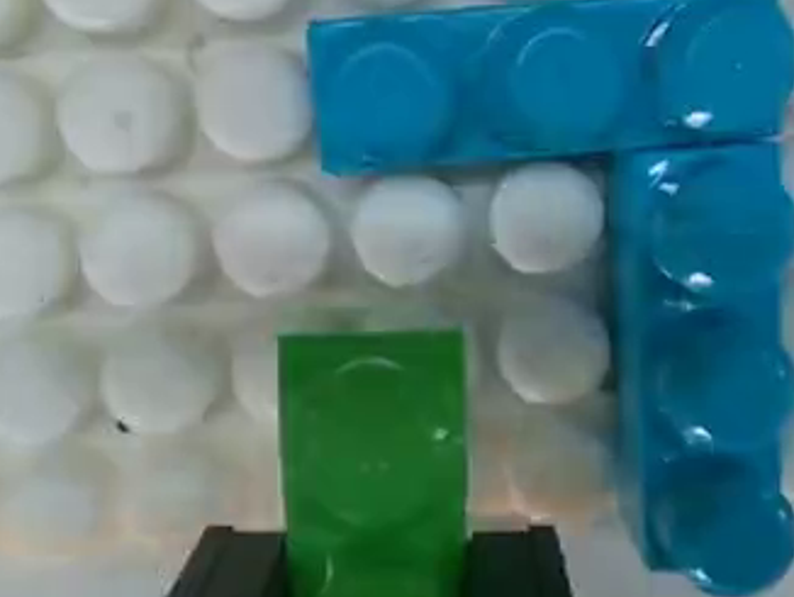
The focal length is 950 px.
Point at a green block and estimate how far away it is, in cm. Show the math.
Pixel: (368, 522)
Endpoints: (283, 534), (468, 531)
Size in the image = sqrt((468 - 283)^2 + (534 - 531)^2) = 185 px
True size: about 2.6 cm
Depth = focal length * true size / size in the image = 950 * 2.6 / 185 = 13.4 cm
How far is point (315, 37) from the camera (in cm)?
18.1
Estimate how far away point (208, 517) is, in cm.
22.9
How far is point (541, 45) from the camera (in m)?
0.173
